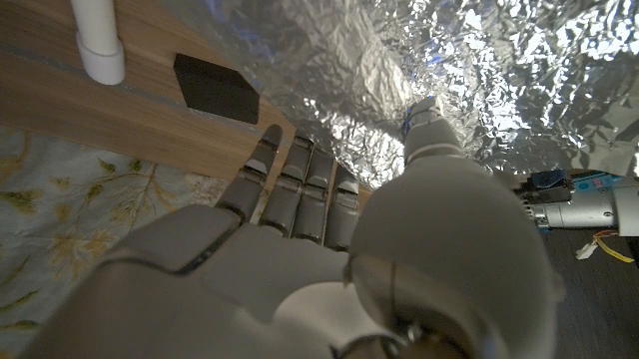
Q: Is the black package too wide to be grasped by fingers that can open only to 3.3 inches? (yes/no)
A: no
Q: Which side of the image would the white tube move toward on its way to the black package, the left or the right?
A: right
